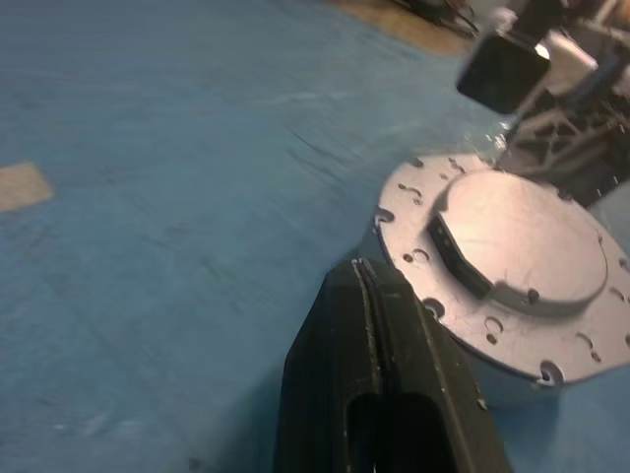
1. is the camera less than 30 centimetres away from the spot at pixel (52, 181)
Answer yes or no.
Yes
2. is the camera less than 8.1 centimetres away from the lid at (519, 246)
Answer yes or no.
No
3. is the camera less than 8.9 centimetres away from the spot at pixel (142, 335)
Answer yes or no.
No
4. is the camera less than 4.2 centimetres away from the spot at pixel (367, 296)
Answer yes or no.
No
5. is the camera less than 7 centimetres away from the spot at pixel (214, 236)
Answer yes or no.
No
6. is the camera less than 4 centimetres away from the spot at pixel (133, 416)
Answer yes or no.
No
